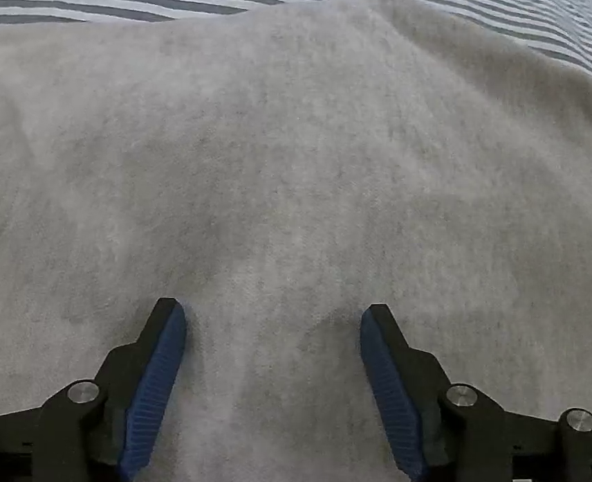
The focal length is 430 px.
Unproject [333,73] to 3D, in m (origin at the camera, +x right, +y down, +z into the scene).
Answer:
(0.017, -0.073, 0.177)

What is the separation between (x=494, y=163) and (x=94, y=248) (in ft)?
0.53

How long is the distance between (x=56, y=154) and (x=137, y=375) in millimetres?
90

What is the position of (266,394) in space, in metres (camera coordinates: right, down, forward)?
(-0.008, 0.043, 0.116)

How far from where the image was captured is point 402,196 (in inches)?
6.02

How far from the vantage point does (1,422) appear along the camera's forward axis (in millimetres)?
71

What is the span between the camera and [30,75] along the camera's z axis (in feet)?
0.50

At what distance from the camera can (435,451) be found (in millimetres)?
73

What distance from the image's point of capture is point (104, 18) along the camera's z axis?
7.85 inches

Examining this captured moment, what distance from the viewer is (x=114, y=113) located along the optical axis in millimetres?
144

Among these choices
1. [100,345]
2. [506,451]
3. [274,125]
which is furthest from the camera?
[274,125]

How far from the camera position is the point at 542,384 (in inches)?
5.15

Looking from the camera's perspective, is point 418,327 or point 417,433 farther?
point 418,327

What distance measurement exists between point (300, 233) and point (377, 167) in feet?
0.14

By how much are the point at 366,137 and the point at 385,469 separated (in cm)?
11.9

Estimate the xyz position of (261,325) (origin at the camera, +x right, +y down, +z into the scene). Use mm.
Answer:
(-10, 25, 123)

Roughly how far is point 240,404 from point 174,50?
14.4 cm

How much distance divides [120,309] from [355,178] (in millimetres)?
91

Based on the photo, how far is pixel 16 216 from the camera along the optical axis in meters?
0.12

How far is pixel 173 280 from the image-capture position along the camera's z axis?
0.12 meters

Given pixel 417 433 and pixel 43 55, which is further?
pixel 43 55

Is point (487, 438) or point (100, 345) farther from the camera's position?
point (100, 345)

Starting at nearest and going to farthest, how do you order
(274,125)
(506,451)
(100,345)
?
(506,451) → (100,345) → (274,125)
